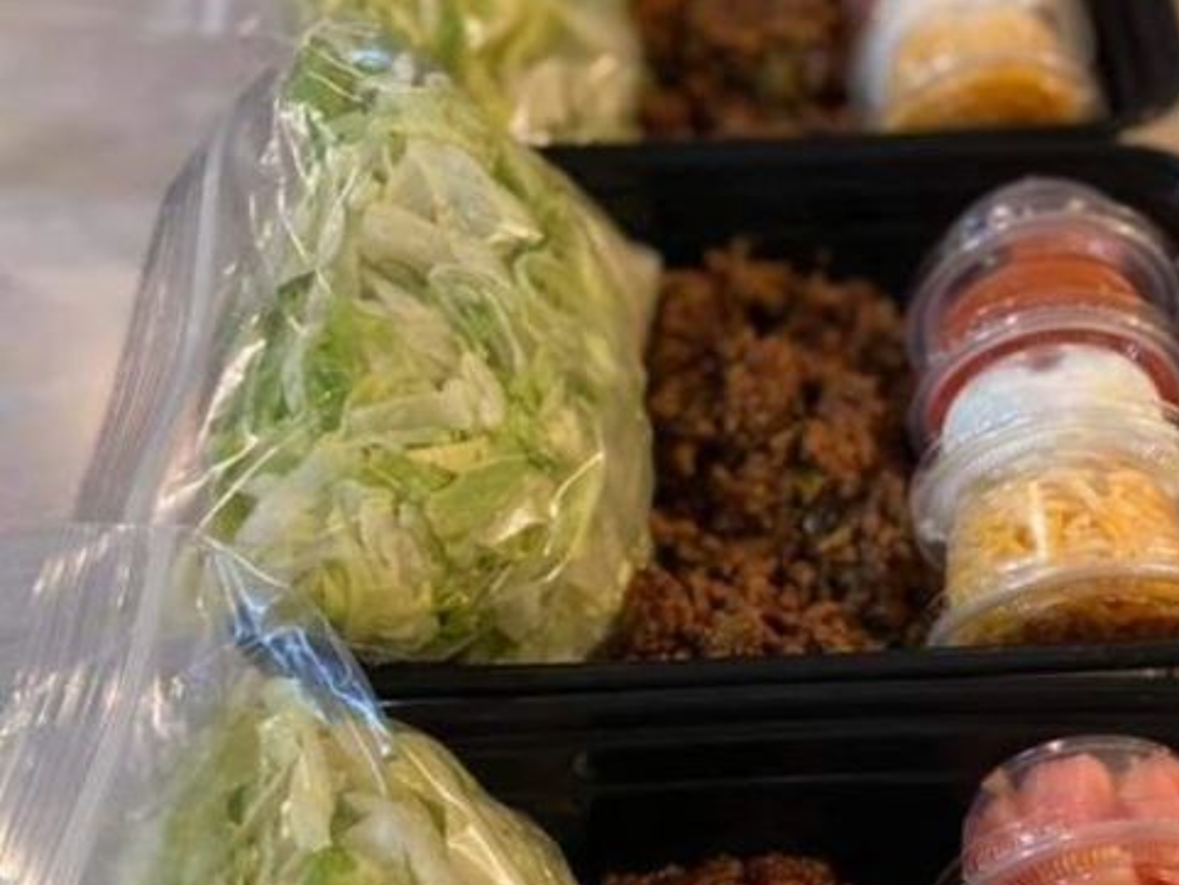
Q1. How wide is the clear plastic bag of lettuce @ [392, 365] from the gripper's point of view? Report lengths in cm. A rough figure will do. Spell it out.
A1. Eleven centimetres.

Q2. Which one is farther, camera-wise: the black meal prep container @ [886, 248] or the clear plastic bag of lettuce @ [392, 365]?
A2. The black meal prep container.

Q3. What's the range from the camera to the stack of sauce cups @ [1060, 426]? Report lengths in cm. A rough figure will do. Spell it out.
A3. Fifty-six centimetres.

